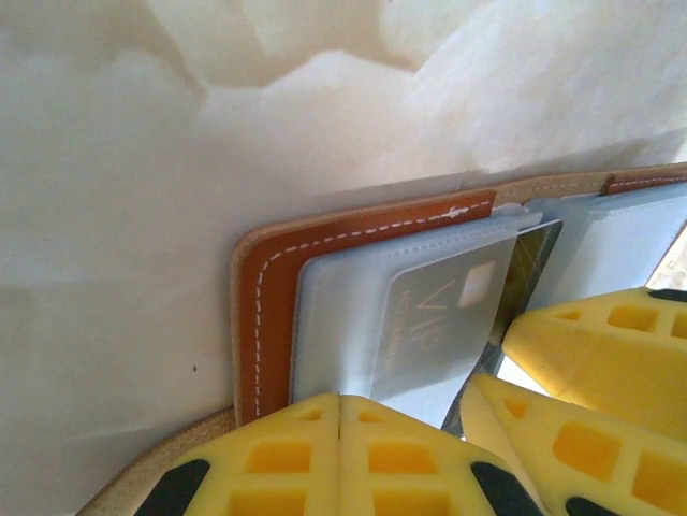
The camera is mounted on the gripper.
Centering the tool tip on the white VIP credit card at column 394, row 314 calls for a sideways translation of 1 cm right.
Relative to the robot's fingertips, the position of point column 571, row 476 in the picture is lower.
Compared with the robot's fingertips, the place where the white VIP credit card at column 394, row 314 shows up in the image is higher.
